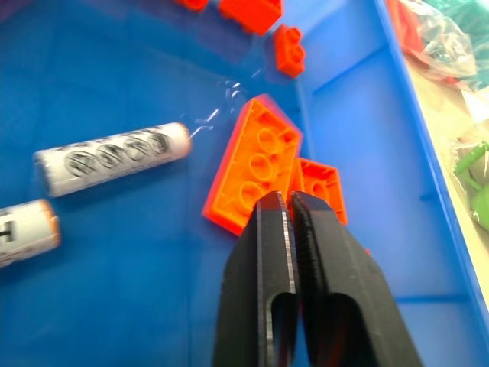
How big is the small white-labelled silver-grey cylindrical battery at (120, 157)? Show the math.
True size ≈ 5.6 cm
Endpoints: (43, 174), (191, 143)
Size in pixels = √((191 - 43)² + (174 - 143)²) = 151 px
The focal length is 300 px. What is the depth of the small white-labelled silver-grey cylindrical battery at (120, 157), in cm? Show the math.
Depth = focal length × true size / size in pixels = 300 × 5.6 / 151 = 11.1 cm
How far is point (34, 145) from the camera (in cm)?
10.8
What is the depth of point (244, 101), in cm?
18.1
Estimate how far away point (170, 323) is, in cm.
11.2
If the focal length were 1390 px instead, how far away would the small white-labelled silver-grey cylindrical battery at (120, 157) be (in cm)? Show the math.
Depth = focal length × true size / size in pixels = 1390 × 5.6 / 151 = 51.5 cm
